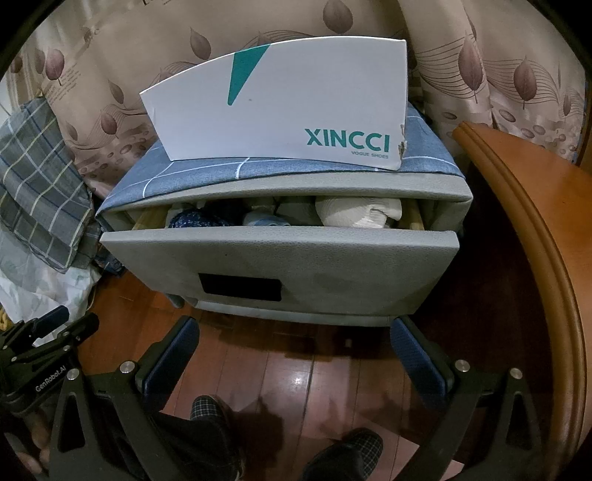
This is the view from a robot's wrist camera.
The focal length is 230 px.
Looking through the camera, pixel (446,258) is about 17.0cm away.
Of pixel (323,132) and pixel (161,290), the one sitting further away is pixel (161,290).
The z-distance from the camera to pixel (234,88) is 16.3cm.
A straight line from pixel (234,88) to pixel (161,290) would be 33.5cm long.
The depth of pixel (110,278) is 80.8cm.
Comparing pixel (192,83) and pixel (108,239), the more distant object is pixel (108,239).
